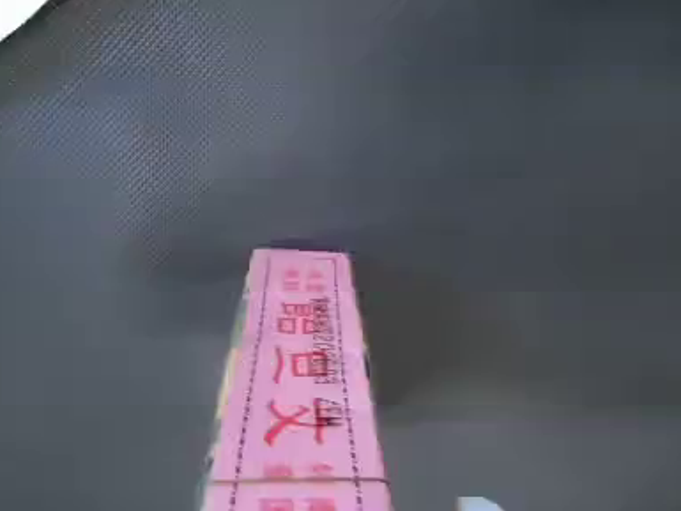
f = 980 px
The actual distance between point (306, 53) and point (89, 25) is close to 3.9 centimetres.
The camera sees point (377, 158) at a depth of 17.1 centimetres.
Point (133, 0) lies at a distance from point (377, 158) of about 5.2 centimetres.
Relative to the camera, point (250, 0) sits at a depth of 15.9 centimetres.
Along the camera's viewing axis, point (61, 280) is 18.4 centimetres out.
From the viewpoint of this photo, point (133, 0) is 15.9 centimetres away.
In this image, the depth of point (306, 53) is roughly 16.3 centimetres.
